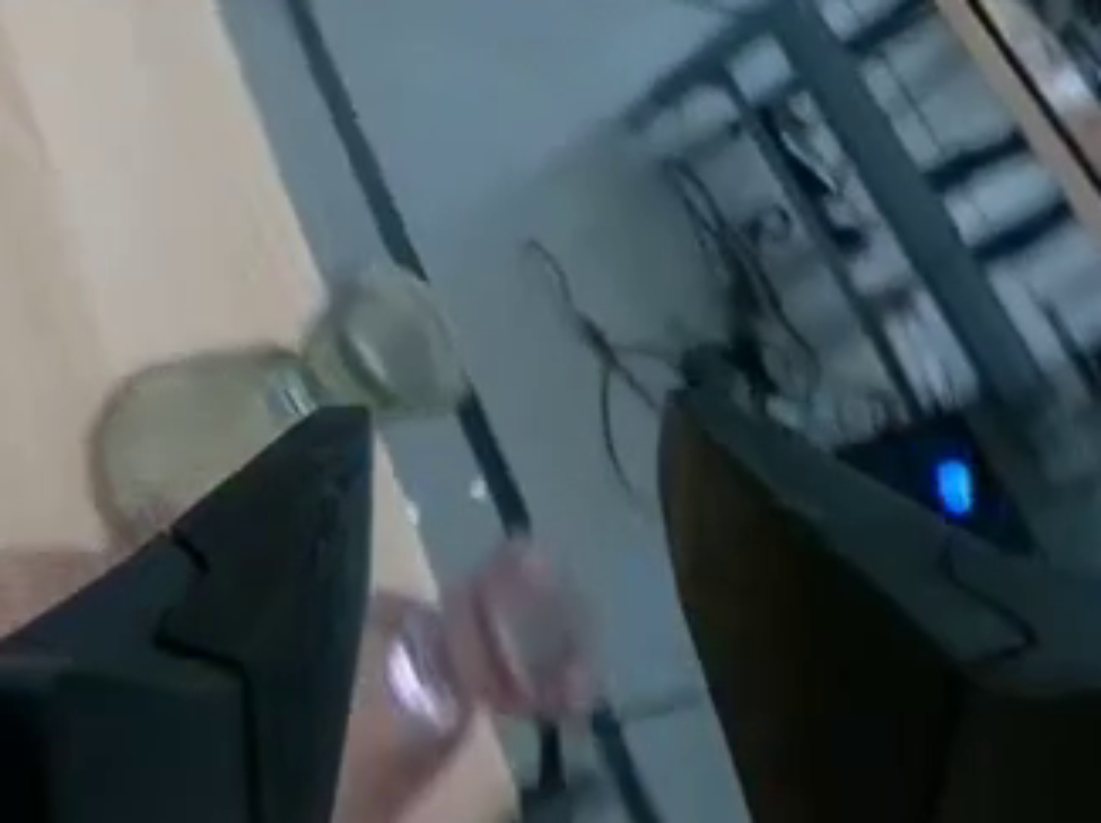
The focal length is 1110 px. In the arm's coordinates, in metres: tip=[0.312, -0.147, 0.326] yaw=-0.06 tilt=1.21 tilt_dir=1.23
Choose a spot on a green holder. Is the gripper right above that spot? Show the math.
Green holder: at (235, 418)
Where the gripper would land: left of the image
Gap right in the image ~ 0.038 m
Gap up in the image ~ 0.098 m
Image right, in the arm's axes = (cos(yaw), sin(yaw)) = (cos(-0.06), sin(-0.06)) = (0.998, -0.060)
Image up, in the arm's axes = (-sin(yaw), cos(yaw)) = (0.060, 0.998)
Move = gap right * image right + gap up * image up = 0.038 * (0.998, -0.060) + 0.098 * (0.060, 0.998) = (0.044, 0.096) m
New position = tip + move = (0.312, -0.147) + (0.044, 0.096) = (0.356, -0.051) m
Length of the move = sqrt(0.044**2 + 0.096**2) = 0.106 m
Lined up (within 0.02 m)? 0.106 >= 0.02, so no
